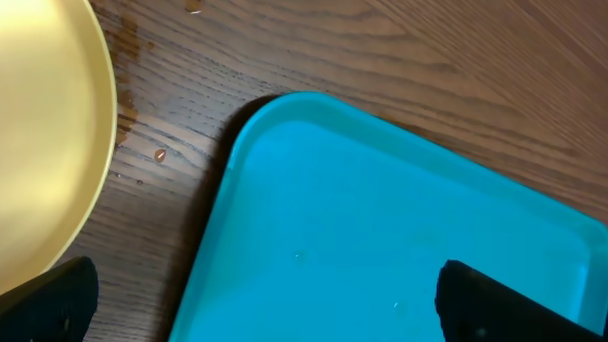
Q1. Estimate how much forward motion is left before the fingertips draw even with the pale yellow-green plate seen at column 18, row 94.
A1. In the gripper's forward direction, the gap from the tips to the pale yellow-green plate seen at column 18, row 94 measures 7.8 centimetres.

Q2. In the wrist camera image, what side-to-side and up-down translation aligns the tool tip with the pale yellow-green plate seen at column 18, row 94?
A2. To aim the arm at the pale yellow-green plate seen at column 18, row 94, jog it 10.9 centimetres to the left and 2.7 centimetres up.

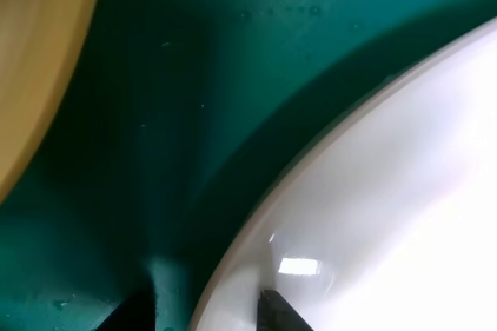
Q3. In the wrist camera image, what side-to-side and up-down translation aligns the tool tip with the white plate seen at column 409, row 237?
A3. To aim the arm at the white plate seen at column 409, row 237, jog it 4.8 centimetres to the right and 2.0 centimetres up.

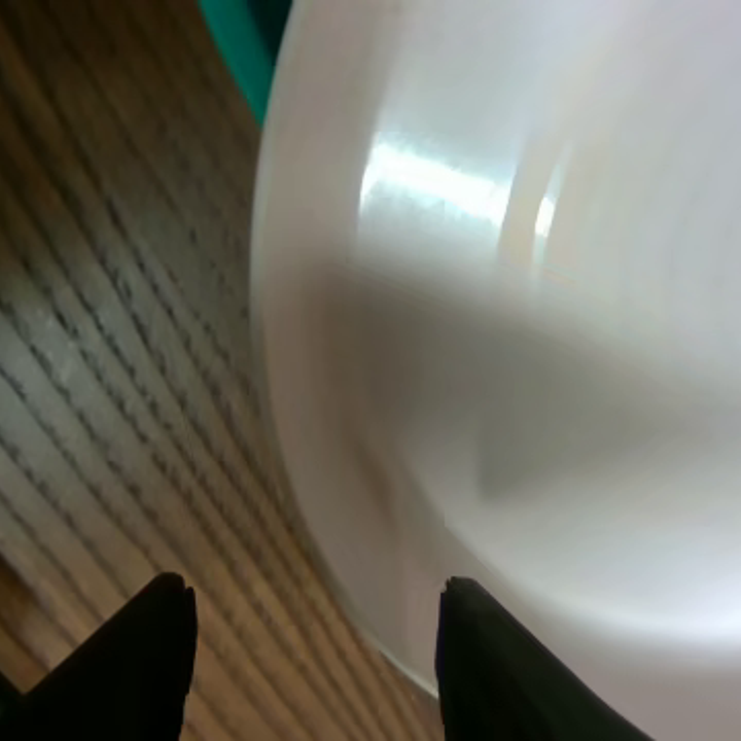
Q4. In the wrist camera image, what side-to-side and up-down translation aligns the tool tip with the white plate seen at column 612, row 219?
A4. To aim the arm at the white plate seen at column 612, row 219, jog it 4.3 centimetres to the right and 5.0 centimetres up.

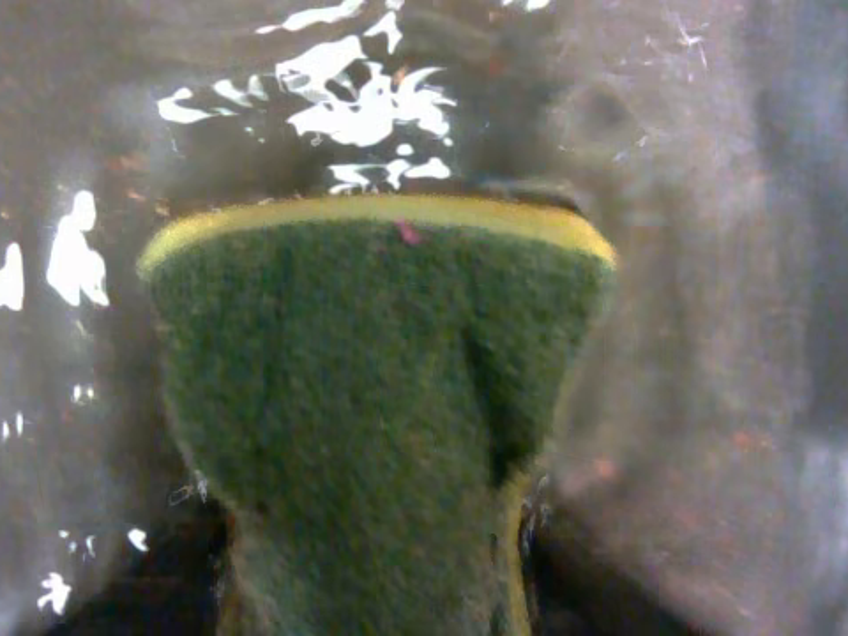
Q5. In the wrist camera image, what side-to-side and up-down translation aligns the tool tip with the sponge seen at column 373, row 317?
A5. To aim the arm at the sponge seen at column 373, row 317, jog it 0.1 centimetres to the right and 4.0 centimetres up.

